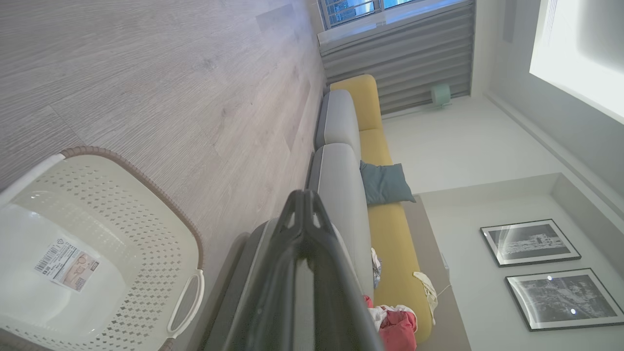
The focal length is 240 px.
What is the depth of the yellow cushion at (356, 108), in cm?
292.5
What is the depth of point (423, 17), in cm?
317.3
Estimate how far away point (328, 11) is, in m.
3.338
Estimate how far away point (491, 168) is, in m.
2.462
